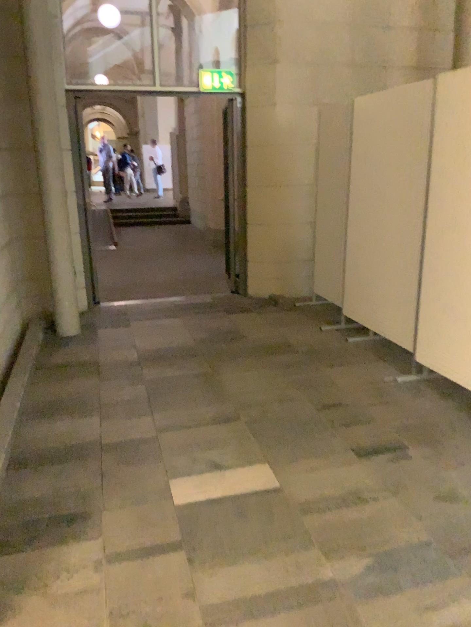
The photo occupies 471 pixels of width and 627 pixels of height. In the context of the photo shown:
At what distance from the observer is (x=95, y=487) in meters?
2.45

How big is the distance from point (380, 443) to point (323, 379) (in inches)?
34.7

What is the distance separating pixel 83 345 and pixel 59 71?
2.25 m

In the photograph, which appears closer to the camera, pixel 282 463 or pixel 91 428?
pixel 282 463

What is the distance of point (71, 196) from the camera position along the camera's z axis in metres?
4.48

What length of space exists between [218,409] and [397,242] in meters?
1.76

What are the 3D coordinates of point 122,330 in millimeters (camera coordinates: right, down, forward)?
(-1015, 219, 4750)

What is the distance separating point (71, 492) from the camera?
2414 millimetres

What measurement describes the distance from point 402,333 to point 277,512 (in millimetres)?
2000

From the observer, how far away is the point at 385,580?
1881mm

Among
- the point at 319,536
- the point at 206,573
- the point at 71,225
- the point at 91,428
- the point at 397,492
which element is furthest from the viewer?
the point at 71,225

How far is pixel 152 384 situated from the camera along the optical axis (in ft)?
11.8

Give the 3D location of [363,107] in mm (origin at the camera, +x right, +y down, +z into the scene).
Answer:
(995, -1541, 4051)

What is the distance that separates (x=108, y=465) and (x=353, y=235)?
2797mm

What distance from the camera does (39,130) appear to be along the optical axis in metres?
4.52

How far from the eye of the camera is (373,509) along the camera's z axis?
2.25 meters

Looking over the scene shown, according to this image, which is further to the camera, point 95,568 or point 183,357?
point 183,357

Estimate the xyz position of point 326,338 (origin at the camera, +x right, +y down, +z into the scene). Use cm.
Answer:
(78, 27, 445)

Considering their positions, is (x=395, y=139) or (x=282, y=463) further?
(x=395, y=139)

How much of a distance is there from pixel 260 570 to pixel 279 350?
93.2 inches

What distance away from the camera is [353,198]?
4.34m

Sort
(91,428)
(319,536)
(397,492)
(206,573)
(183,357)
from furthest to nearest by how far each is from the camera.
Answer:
(183,357), (91,428), (397,492), (319,536), (206,573)

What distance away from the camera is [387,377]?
11.9 feet
